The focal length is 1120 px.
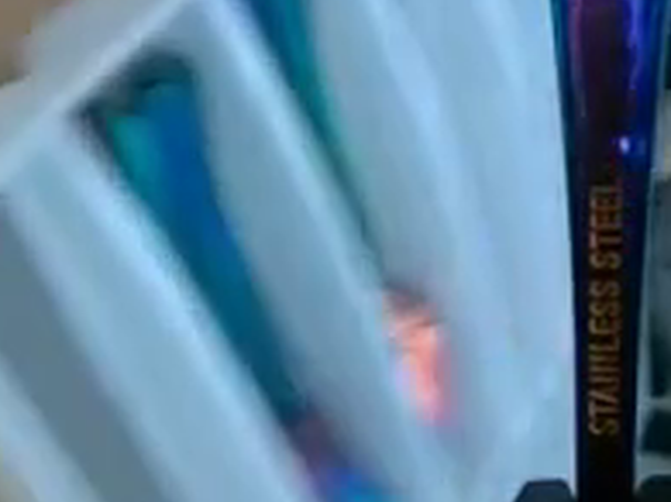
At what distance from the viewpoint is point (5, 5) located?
0.836ft

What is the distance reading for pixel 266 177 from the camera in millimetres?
319

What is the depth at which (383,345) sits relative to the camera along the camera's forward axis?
36.6 centimetres

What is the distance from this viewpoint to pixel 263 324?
34.5cm

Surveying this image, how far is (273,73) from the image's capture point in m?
0.31

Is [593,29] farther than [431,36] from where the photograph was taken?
No

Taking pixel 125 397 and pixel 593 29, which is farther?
pixel 125 397

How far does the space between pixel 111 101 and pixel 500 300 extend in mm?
203

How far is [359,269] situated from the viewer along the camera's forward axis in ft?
1.14

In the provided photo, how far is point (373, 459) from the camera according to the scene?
0.40 meters

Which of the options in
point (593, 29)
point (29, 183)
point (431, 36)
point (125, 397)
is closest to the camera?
point (593, 29)

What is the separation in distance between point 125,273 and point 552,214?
0.23m

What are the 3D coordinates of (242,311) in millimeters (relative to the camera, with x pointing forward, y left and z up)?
(335, 26, -18)

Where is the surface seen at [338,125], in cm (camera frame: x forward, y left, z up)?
(35.5, -0.2, 3.9)

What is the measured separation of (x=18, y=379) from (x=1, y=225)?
38 mm

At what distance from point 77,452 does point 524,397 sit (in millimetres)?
222

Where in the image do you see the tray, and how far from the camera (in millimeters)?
(163, 324), 287 millimeters

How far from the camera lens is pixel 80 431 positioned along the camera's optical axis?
0.29m
